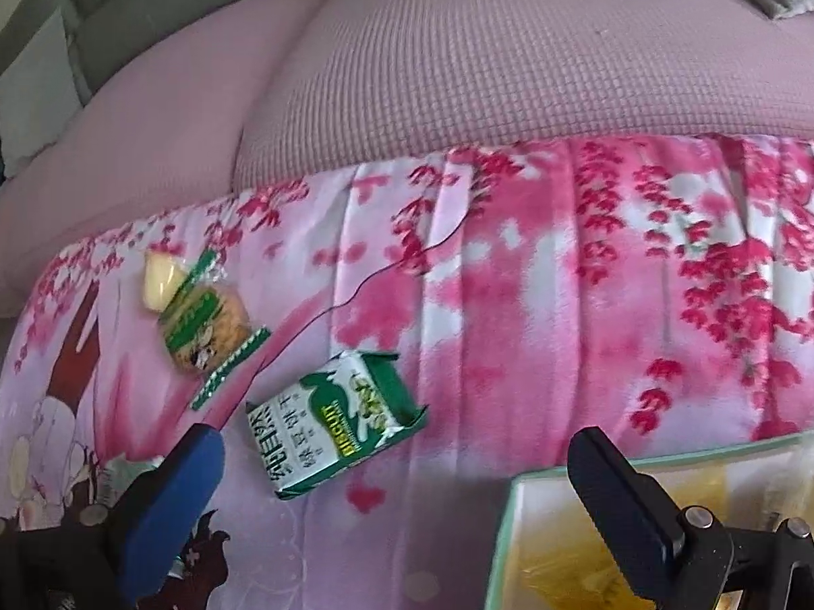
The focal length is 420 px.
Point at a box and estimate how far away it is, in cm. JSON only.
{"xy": [496, 573], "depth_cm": 11.1}
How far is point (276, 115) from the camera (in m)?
0.337
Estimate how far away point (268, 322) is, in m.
0.221
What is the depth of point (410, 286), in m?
0.202
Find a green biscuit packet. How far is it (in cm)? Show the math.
Pixel: (336, 423)
Edges: (308, 374), (357, 464)
Apparent size = √((357 − 308)² + (464 − 374)²) = 102 px
Real size ≈ 4.2 cm
Depth = focal length × real size ÷ apparent size = 420 × 4.2 ÷ 102 = 17.3 cm
